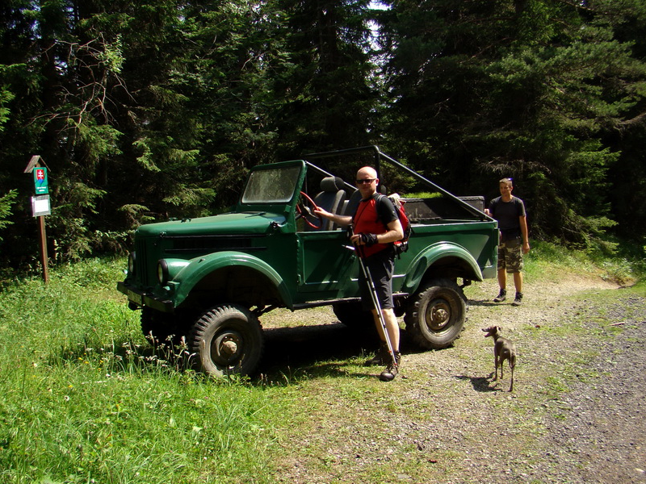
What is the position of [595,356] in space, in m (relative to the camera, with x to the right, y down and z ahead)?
(2.73, 1.15, 5.55)

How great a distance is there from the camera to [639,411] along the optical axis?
13.7ft

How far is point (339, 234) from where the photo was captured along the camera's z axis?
540cm

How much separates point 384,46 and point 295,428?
43.1ft

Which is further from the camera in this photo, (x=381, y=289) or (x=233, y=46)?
(x=233, y=46)

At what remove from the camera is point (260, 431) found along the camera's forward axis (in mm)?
3815

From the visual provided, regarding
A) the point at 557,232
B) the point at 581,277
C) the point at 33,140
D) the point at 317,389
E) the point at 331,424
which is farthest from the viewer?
the point at 557,232

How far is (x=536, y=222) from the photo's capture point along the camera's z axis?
1462cm

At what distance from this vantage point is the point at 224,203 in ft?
53.4

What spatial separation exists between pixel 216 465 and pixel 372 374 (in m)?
2.13

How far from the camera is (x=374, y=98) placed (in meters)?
14.2

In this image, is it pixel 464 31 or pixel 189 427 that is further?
pixel 464 31

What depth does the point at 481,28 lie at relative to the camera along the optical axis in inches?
572

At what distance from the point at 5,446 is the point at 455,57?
13.3 m

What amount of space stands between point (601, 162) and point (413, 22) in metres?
5.86

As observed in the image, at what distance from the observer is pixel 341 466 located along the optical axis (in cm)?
341

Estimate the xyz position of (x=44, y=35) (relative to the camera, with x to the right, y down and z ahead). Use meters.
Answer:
(-5.39, -4.01, 10.46)

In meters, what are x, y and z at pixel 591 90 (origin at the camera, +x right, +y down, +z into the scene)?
(6.74, -3.80, 13.90)

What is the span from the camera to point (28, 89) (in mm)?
10284

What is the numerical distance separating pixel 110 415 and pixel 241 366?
4.88 feet

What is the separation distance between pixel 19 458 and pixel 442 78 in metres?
13.7

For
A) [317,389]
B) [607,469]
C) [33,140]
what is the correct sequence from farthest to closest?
[33,140] > [317,389] > [607,469]

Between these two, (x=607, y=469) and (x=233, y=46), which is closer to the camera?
(x=607, y=469)
